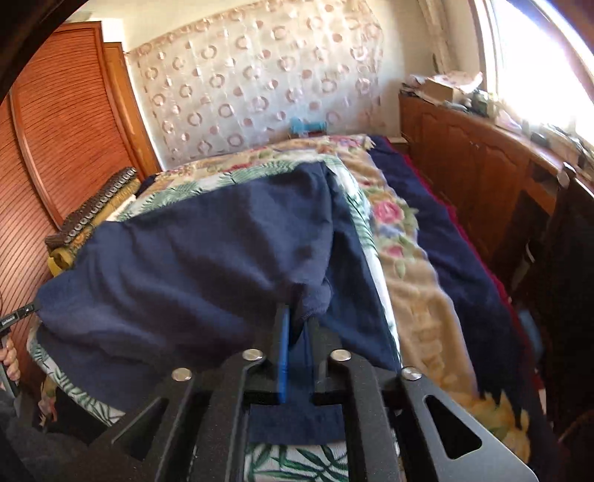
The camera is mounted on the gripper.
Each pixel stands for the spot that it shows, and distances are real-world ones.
[request] need distance the point at [224, 164] to the point at [402, 283]
[reply] 44.7 inches.
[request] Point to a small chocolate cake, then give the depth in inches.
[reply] No small chocolate cake visible.
[request] Locate a wooden cabinet with one point.
[reply] [482, 178]
[request] Point to a floral blanket, then give the depth in inches.
[reply] [415, 281], 20.1 inches
[request] What is the distance between the camera and the point at [198, 152]?
[reply] 76.6 inches.
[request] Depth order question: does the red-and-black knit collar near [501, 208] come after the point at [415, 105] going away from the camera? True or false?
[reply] Not in view.
